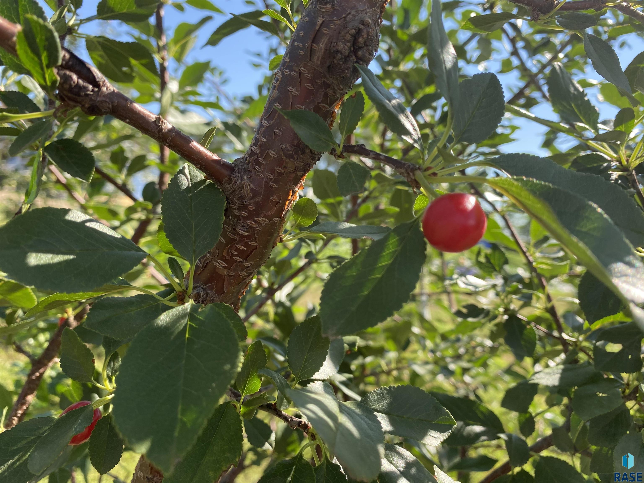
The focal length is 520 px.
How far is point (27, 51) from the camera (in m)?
0.159
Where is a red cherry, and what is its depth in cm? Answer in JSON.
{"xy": [454, 222], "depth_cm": 16.2}
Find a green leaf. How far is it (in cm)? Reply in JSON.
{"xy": [174, 381], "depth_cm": 15.5}
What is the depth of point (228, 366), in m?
0.157
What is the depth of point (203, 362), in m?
0.159
